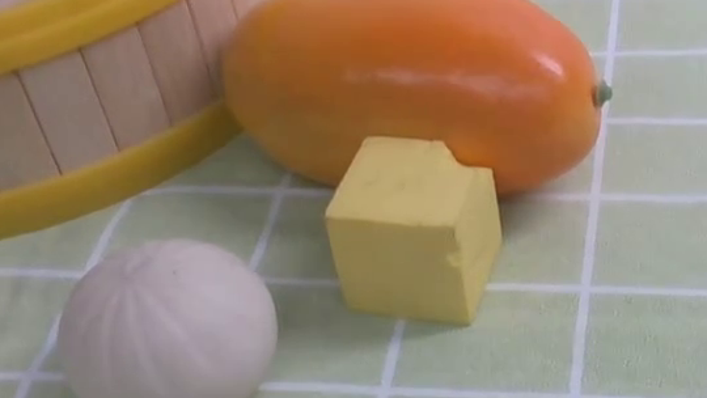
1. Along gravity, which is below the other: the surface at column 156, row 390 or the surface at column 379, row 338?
surface at column 379, row 338
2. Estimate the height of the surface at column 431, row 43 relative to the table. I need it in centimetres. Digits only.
5.2
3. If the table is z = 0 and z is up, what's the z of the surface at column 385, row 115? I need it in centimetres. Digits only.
3.7
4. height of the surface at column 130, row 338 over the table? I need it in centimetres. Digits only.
3.2
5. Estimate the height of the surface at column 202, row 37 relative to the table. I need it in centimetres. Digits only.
3.9
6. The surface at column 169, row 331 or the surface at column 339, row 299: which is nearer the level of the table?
surface at column 339, row 299
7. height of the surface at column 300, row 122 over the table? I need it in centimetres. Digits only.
3.0
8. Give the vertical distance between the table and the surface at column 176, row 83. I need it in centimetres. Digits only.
3.0
